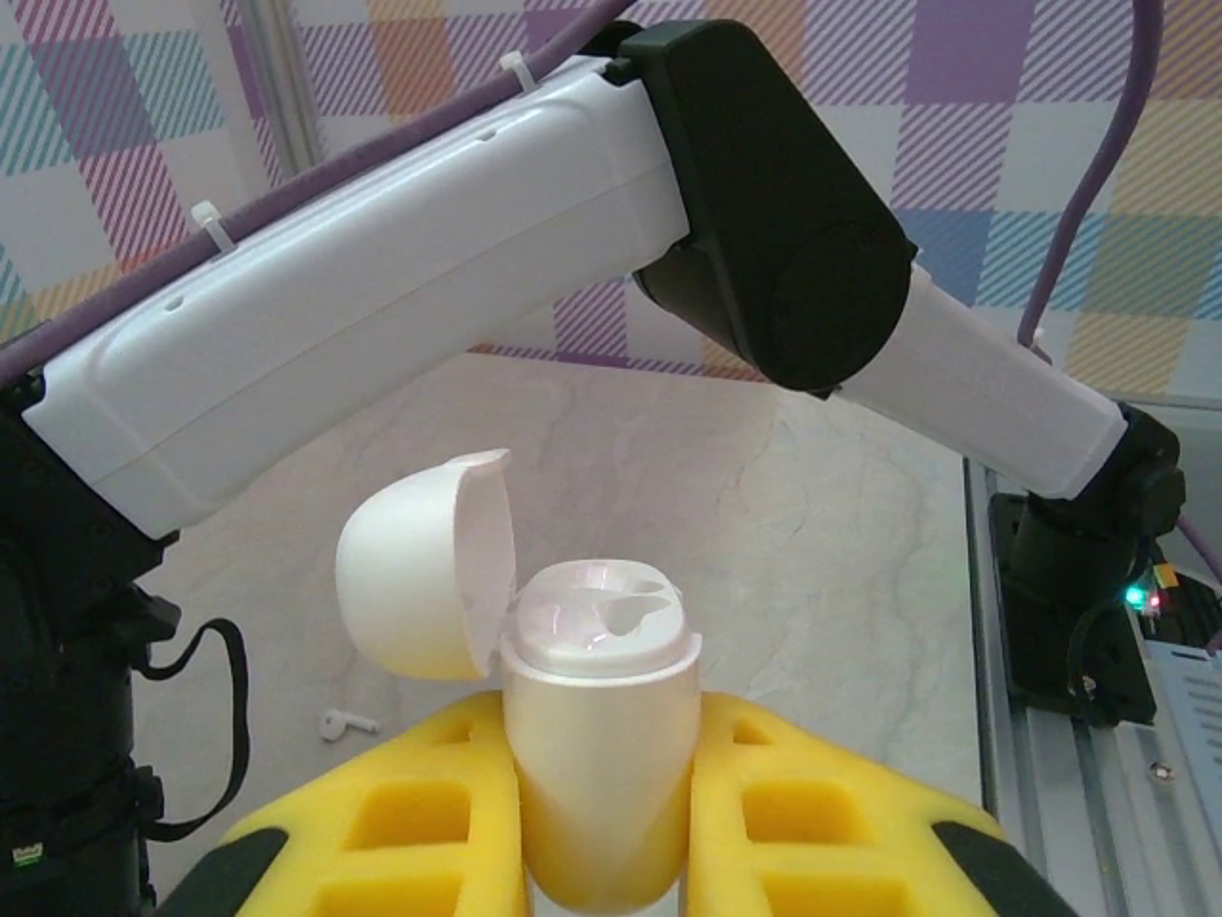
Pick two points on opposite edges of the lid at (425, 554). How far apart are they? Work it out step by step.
Physical size ≈ 2.0 cm
Edges: (425, 470), (425, 677)
Size in the image = 677 − 470 = 207 px
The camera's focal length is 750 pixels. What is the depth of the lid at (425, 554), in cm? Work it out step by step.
Depth = focal length × physical size / size in the image = 750 × 2.0 / 207 = 7.2 cm
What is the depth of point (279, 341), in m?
0.20
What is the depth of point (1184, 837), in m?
0.34
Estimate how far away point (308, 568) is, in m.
0.55
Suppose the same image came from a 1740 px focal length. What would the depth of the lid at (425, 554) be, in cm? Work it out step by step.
Depth = focal length × physical size / size in the image = 1740 × 2.0 / 207 = 16.8 cm
